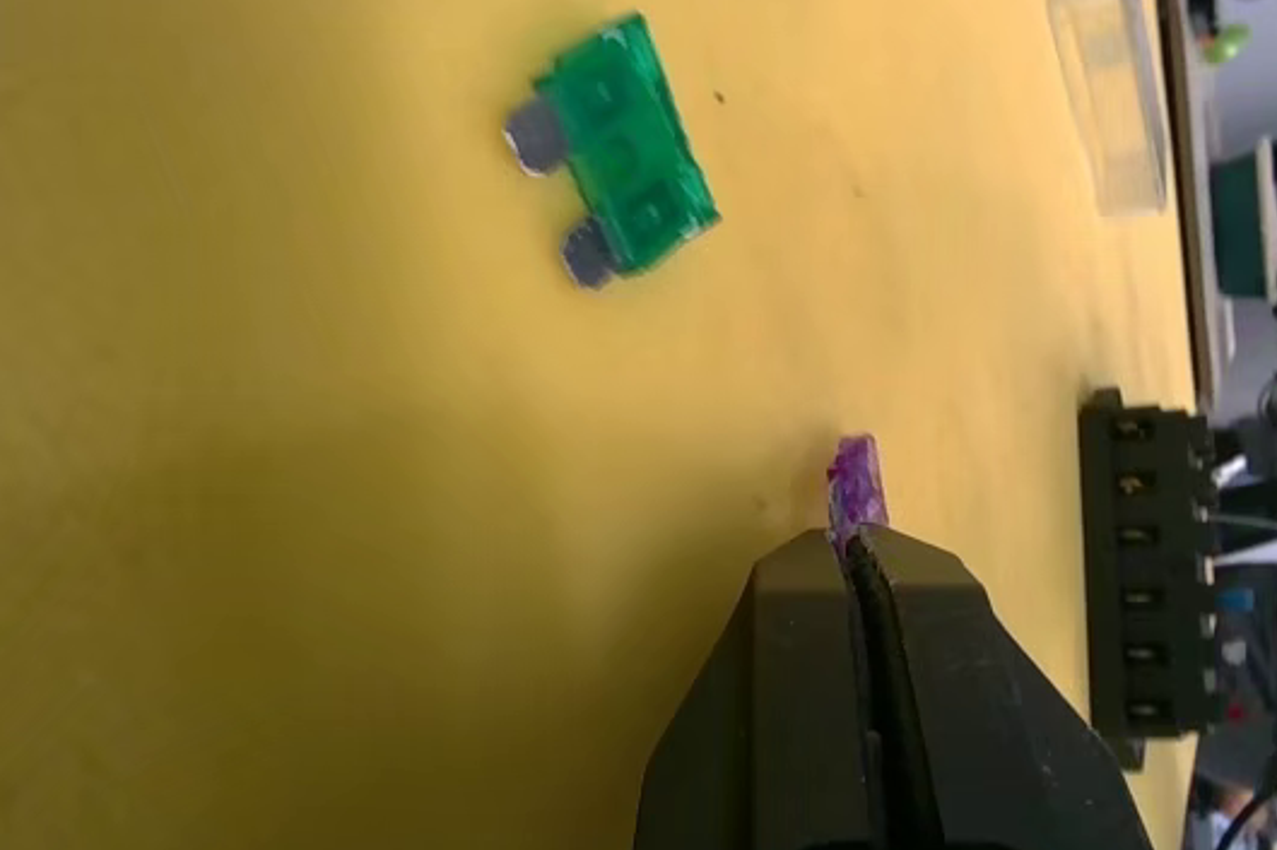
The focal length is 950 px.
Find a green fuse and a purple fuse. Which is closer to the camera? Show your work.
Green fuse: pixel (613, 150), depth: about 8.0 cm
Purple fuse: pixel (854, 490), depth: about 11.2 cm
Comparison: 8.0 < 11.2
Closer to the camera: green fuse
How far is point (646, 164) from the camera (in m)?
0.082
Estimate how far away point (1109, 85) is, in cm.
28.0
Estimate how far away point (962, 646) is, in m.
0.071
